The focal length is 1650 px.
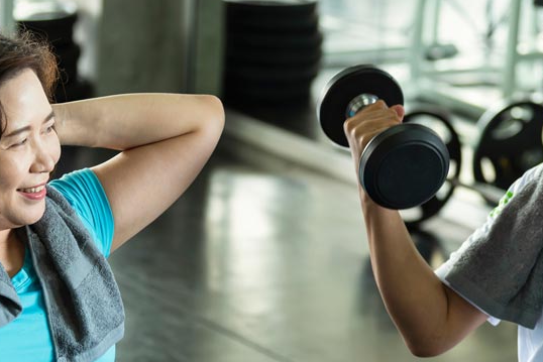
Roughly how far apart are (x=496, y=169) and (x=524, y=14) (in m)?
1.92

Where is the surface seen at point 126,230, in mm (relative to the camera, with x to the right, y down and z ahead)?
(-186, 63, 2118)

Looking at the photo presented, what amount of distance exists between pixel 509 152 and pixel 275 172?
847mm

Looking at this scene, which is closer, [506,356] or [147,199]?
[147,199]

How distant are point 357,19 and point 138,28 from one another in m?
0.93

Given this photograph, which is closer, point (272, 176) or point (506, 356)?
point (506, 356)

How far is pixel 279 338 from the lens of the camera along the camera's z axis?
3.75 meters

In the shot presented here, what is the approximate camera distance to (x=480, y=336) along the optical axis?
12.6 feet

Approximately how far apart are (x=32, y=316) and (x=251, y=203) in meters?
2.95

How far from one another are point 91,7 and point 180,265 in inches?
63.0

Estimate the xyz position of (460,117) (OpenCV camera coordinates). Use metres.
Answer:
(0.66, -0.22, 5.73)

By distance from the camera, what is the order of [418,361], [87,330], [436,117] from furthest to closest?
[436,117] → [418,361] → [87,330]

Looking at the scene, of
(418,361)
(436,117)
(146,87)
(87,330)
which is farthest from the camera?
(146,87)

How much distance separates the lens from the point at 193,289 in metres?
4.03

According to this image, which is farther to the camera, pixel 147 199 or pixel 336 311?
pixel 336 311

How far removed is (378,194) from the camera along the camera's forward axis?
190cm

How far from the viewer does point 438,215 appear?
470 centimetres

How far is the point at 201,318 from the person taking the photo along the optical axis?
3.83 meters

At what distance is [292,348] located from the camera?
3.69 meters

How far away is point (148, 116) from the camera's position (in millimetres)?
2128

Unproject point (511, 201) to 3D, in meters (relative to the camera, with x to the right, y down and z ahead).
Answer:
(0.31, 0.03, 2.10)

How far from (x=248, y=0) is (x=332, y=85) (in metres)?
3.75

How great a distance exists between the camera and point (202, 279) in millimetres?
4116
